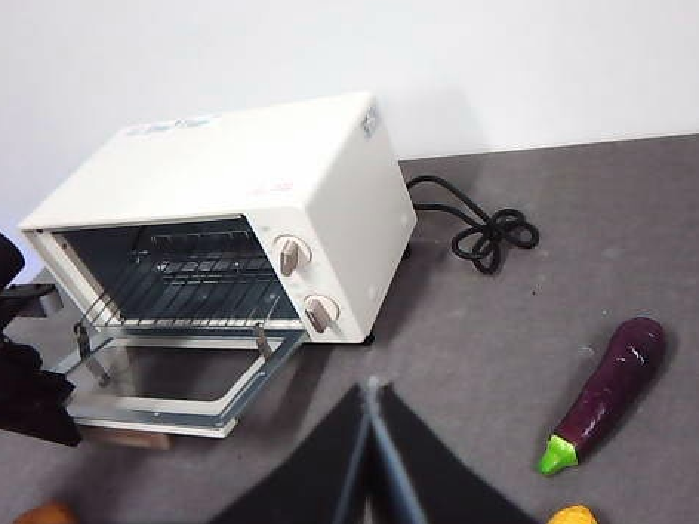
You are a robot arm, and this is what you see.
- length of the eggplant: 150 mm
